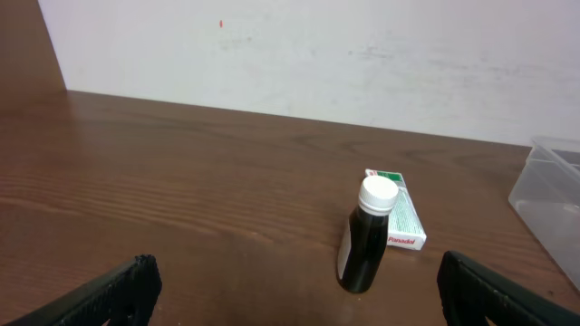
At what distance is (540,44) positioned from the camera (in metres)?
0.499

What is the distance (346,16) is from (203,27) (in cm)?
26.3

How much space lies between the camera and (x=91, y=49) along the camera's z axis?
59.3cm

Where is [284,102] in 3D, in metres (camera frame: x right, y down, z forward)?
(-0.018, -0.126, 0.609)

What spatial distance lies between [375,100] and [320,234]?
0.344m

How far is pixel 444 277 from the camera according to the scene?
92 millimetres

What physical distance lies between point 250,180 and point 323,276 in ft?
0.590

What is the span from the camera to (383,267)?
1.013 ft

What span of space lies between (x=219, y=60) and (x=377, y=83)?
31.0cm

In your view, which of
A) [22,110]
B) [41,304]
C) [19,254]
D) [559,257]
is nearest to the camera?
[41,304]

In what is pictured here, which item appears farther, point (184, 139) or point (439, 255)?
point (184, 139)

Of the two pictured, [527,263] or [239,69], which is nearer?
[527,263]

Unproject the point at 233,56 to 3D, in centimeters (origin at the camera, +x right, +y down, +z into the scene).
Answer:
(-11.5, -20.7, 56.8)

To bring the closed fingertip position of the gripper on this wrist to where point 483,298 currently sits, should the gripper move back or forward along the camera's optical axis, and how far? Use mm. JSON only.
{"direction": "back", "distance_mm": 22}

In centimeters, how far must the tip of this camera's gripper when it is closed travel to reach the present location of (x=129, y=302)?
4.6

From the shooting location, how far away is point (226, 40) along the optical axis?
55.4 cm

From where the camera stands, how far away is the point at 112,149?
460 mm

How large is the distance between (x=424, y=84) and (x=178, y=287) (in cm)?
52.9

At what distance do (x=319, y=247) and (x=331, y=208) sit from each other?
0.232 ft

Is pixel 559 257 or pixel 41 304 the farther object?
pixel 559 257

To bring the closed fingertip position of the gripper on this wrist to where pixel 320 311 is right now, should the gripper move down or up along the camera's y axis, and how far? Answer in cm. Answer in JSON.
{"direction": "down", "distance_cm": 9.8}

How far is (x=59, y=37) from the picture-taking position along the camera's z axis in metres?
0.588

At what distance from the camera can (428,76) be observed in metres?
0.548

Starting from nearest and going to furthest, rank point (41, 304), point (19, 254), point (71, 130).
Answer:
point (41, 304)
point (19, 254)
point (71, 130)

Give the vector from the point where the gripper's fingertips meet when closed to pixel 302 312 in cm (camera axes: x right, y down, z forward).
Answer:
(0.9, 9.8, 16.3)

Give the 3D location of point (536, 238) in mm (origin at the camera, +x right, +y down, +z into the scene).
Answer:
(308, 94, 367)

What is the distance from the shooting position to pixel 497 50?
1.676ft
